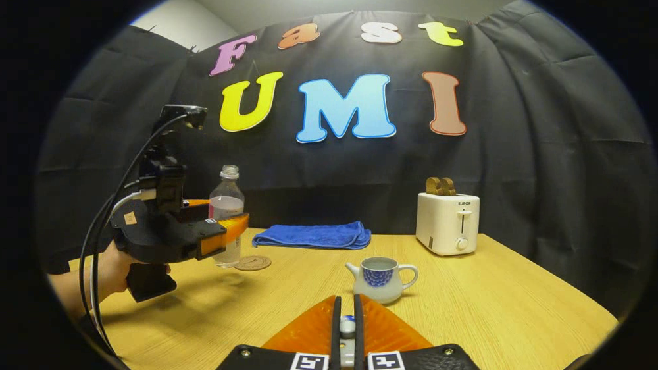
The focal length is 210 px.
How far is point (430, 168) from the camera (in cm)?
66.3
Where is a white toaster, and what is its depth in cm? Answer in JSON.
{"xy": [447, 212], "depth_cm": 44.7}
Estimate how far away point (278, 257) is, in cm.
50.1
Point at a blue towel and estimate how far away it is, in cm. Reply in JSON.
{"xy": [345, 236], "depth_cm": 58.4}
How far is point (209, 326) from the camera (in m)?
0.200
